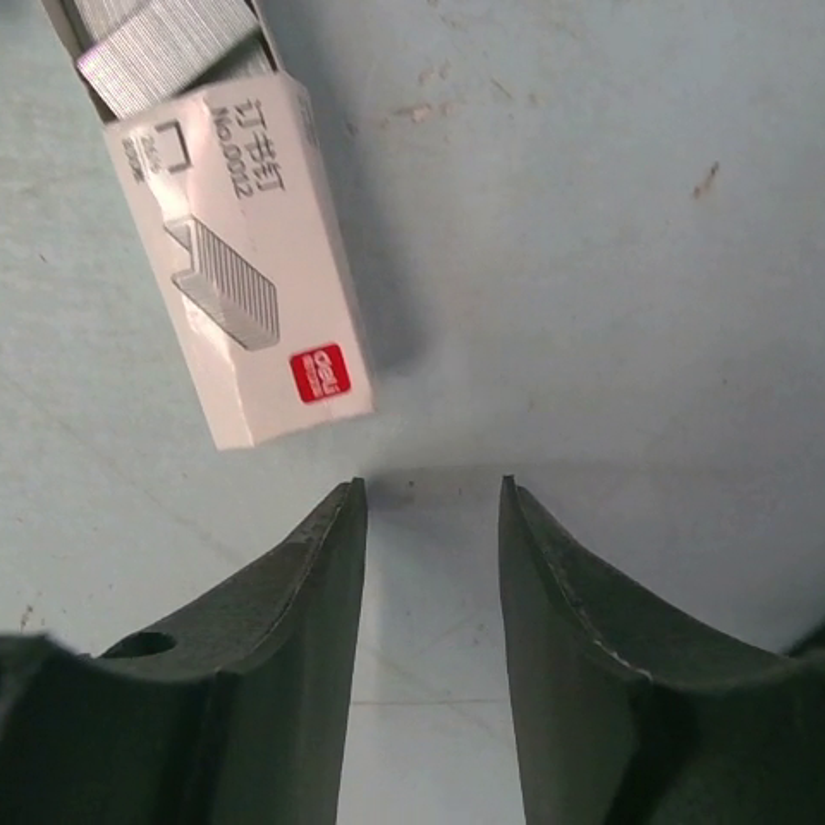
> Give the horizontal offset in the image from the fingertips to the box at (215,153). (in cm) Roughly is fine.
From here, 3 cm left.
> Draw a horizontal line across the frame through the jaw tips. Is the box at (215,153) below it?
No.
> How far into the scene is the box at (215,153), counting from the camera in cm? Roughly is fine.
The box at (215,153) sits about 11 cm away.
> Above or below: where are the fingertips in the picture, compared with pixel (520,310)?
In the picture, the fingertips are below pixel (520,310).
